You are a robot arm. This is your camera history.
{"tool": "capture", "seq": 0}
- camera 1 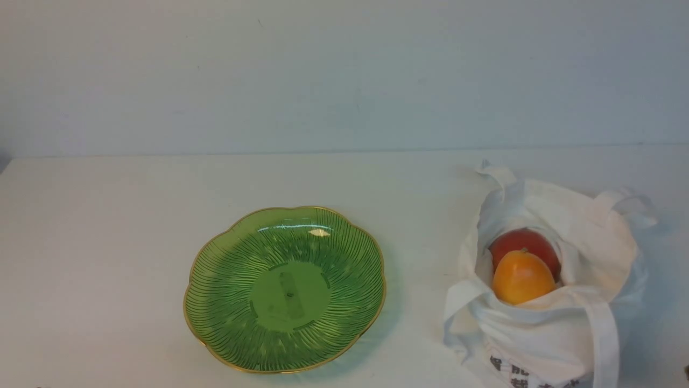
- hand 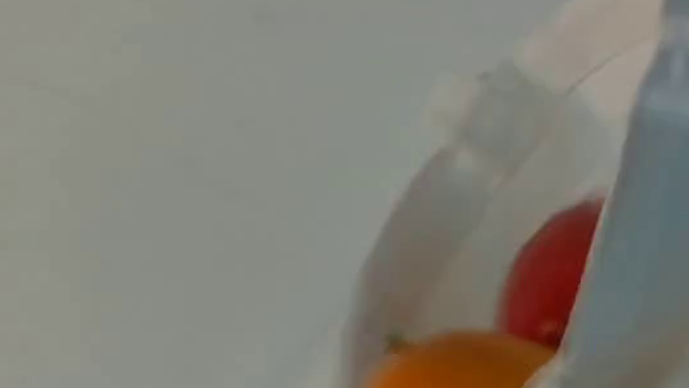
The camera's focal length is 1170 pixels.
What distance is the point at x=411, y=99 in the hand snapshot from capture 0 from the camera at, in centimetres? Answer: 59.2 cm
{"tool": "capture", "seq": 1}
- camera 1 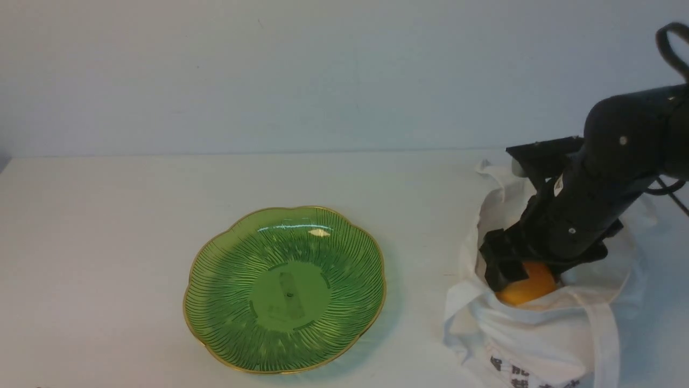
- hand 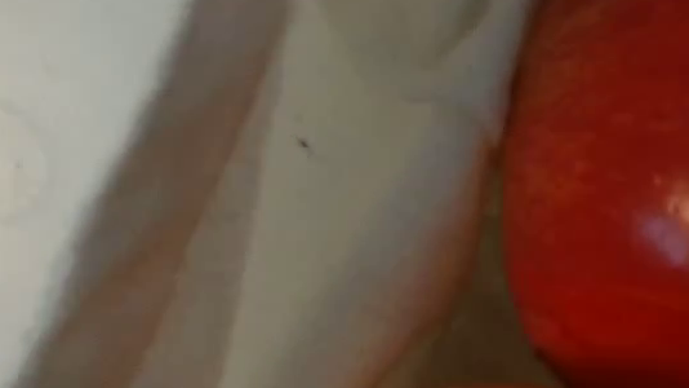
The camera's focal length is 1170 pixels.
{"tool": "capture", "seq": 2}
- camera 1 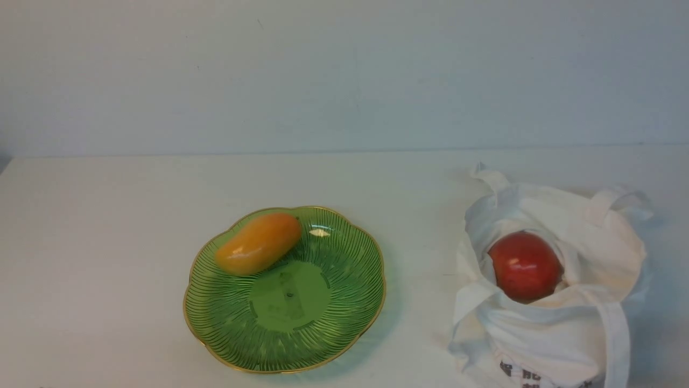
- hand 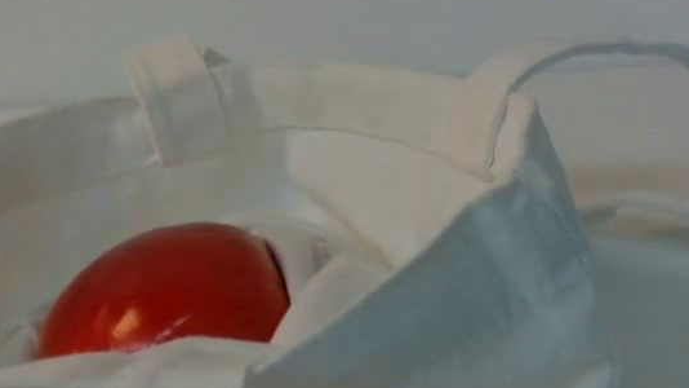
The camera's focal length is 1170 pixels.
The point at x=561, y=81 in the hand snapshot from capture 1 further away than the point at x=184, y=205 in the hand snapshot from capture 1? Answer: Nope
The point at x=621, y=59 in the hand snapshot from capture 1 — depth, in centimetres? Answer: 13.3 cm
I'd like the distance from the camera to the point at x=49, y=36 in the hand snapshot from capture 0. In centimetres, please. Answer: 57.0 cm
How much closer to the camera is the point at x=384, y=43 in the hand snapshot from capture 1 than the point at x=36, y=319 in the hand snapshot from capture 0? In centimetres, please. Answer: 50.6 cm
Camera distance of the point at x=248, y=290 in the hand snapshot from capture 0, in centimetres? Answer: 66.1 cm
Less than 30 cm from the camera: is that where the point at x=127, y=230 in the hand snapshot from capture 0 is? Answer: Nope
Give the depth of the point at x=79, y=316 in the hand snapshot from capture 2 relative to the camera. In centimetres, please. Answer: 33.7 cm
